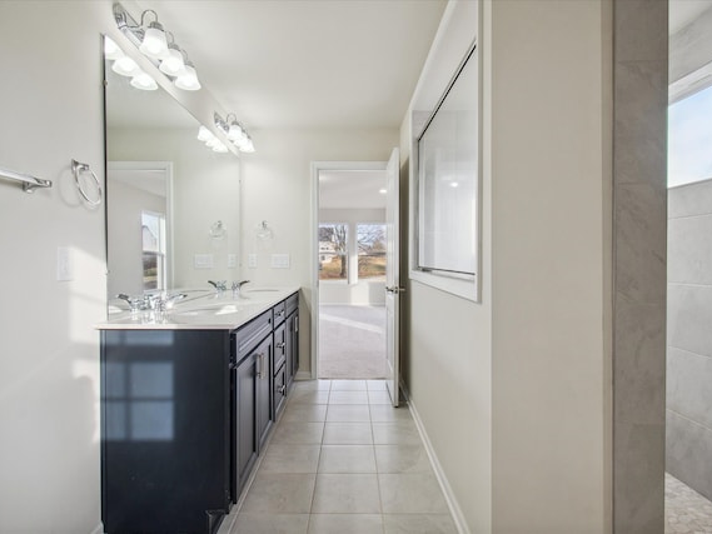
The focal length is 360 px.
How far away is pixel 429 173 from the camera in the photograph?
2.46 m

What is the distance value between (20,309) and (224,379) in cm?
73

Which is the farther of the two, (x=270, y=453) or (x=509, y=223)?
(x=270, y=453)

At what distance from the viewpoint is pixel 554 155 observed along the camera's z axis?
124 centimetres

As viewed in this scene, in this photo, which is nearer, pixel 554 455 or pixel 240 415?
pixel 554 455

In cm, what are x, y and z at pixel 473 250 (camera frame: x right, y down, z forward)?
(51, -7, 159)

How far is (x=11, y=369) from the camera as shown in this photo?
3.66 feet

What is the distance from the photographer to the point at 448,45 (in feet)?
5.93

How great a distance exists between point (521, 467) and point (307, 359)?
2536 mm

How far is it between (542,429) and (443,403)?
0.69 meters

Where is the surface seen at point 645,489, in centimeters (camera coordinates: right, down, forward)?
(95, 73, 122)

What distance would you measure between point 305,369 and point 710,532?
282 cm

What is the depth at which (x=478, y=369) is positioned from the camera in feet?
4.54

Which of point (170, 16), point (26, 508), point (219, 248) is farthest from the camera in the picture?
point (219, 248)

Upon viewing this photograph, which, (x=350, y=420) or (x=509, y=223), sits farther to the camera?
(x=350, y=420)

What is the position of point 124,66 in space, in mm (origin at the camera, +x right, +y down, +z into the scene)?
(-1082, -935, 1670)

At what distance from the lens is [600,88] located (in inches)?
48.6

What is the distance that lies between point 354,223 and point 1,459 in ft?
25.6

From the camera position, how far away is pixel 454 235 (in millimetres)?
1903

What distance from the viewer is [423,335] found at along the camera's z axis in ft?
8.10

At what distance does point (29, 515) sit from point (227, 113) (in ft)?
9.27

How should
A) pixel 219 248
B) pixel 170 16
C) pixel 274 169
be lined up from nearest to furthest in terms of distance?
1. pixel 170 16
2. pixel 219 248
3. pixel 274 169

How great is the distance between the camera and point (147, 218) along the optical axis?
77.2 inches
